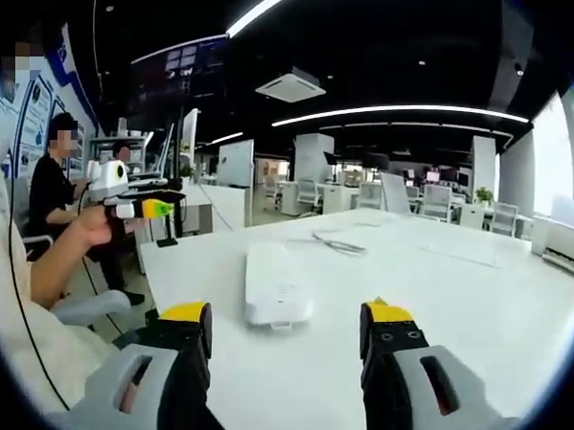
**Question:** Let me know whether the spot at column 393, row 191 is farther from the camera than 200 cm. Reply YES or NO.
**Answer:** NO.

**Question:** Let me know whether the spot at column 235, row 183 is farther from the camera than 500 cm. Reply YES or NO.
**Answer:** NO.

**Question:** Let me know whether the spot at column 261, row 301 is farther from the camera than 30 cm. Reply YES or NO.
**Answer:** NO.

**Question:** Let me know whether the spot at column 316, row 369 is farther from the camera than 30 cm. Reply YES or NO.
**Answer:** NO.

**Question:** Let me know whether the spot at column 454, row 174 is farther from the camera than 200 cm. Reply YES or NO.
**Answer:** YES.

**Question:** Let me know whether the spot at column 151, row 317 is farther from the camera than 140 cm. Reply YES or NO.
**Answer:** NO.

